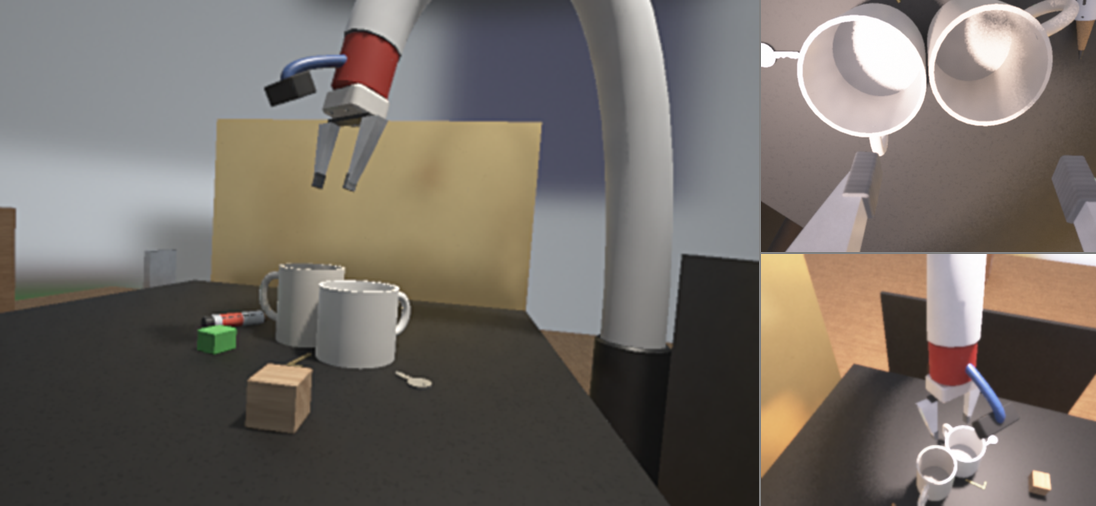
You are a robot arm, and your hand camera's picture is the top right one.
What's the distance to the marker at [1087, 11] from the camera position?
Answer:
~24.8 cm.
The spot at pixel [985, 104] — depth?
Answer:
~23.9 cm.
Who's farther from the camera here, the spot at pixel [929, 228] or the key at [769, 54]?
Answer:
The spot at pixel [929, 228].
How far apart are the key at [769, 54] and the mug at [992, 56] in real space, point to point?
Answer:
~21.4 cm.
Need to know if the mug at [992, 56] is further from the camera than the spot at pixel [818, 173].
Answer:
No.
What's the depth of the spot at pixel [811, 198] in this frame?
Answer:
~36.6 cm.
